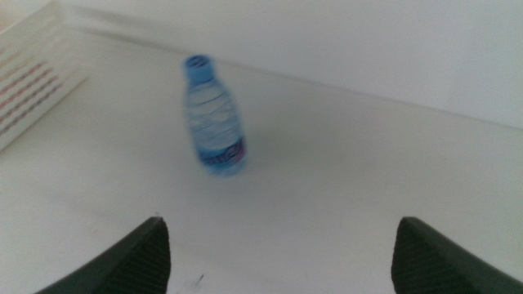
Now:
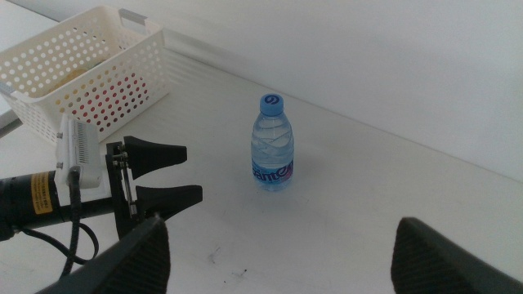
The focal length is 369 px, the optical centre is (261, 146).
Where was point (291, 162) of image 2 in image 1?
[241, 138]
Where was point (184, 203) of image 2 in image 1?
moved
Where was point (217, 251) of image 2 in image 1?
hidden
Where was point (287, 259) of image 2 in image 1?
[253, 255]
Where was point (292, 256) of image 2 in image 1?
[259, 251]
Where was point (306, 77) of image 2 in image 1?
[246, 38]
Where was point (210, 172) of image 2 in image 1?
[146, 166]
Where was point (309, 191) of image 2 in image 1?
[268, 169]
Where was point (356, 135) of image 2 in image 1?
[312, 97]
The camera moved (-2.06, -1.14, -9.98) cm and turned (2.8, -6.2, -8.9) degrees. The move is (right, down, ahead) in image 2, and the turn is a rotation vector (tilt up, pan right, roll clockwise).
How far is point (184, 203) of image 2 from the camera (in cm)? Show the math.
In image 1: it moved, so can't triangulate
Estimated depth ~ 41.0 cm
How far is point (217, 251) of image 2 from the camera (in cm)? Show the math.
In image 1: hidden, so can't triangulate
Estimated depth ~ 52.2 cm
